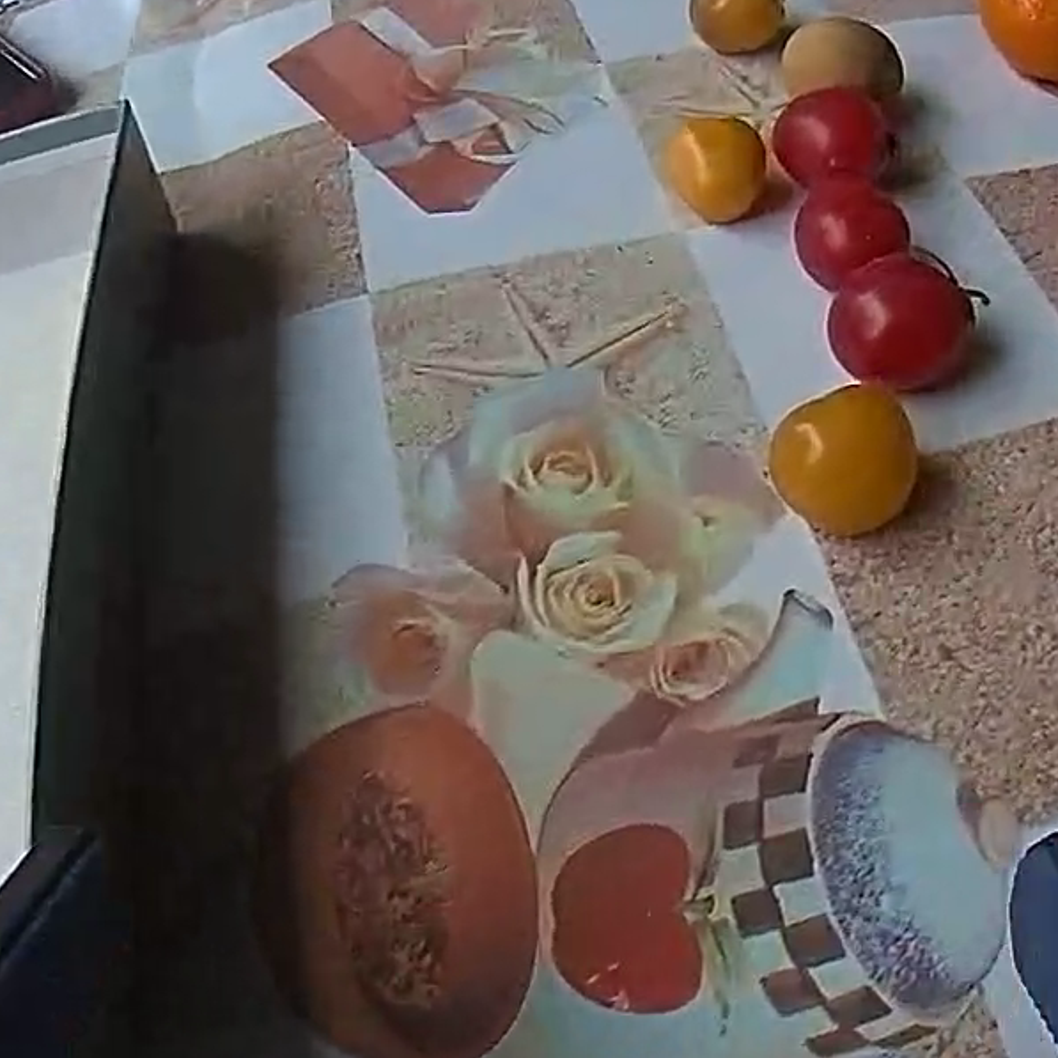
### Compared to 1cm, is the yellow tomato seen at x=839, y=461 wider?
Options: Yes | No
Yes

### I need the actual distance from the orange seen at x=1055, y=6 to the yellowish fruit seen at x=828, y=54, not the on-screen one.
Options: 6.2cm | 11.0cm | 19.7cm | 3.5cm
6.2cm

### Estimate the camera's range to the yellow tomato seen at x=839, y=461.
Options: 16.0cm | 8.9cm
16.0cm

